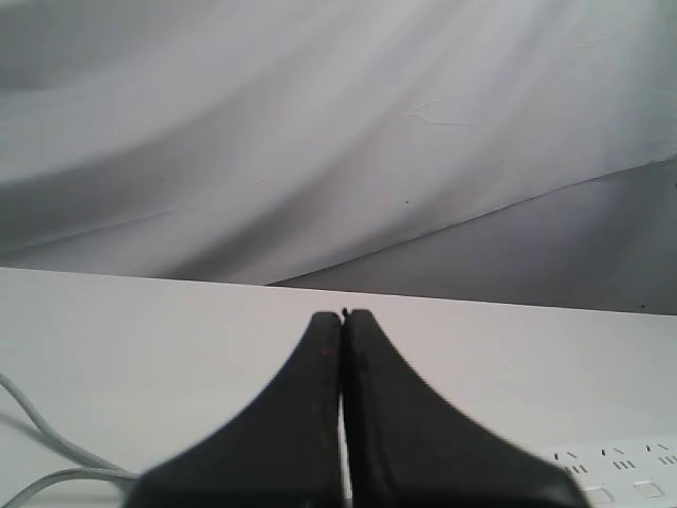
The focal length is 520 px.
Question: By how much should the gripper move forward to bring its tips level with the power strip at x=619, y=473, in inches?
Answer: About 7.9 inches

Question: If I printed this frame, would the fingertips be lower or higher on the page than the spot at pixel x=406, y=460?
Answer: Higher

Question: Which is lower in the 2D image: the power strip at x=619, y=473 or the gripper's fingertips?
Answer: The power strip at x=619, y=473

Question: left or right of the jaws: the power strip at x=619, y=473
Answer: Right

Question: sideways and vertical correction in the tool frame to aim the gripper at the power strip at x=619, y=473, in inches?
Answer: Right by 8.1 inches, down by 9.1 inches

